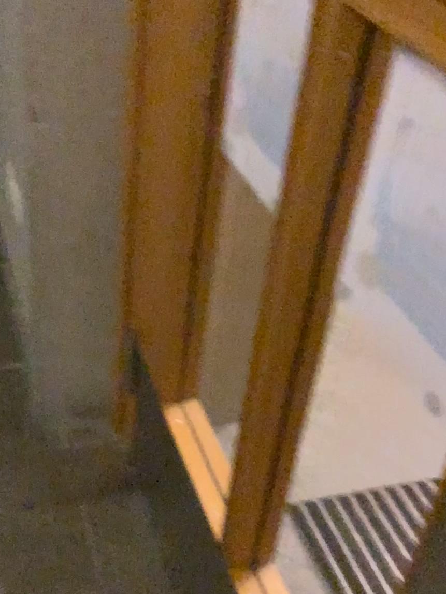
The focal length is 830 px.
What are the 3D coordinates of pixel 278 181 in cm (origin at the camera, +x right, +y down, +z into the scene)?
(7, -14, 98)

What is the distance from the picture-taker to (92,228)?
1641mm

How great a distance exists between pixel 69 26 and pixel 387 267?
2.67 feet

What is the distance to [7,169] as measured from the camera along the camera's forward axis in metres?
2.11

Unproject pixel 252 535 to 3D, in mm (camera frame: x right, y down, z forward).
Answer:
(42, 346, 1219)

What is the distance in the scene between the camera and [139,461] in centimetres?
171

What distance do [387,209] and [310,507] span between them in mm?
1118

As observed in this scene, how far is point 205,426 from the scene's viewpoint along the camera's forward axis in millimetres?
1572

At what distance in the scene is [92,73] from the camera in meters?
1.44

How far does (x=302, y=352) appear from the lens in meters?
1.04

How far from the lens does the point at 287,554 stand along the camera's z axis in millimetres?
1705

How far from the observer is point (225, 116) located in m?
1.19

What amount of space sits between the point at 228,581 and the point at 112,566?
0.41 m

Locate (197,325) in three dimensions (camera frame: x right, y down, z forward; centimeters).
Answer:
(-5, 5, 148)

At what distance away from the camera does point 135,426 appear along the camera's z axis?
171 centimetres
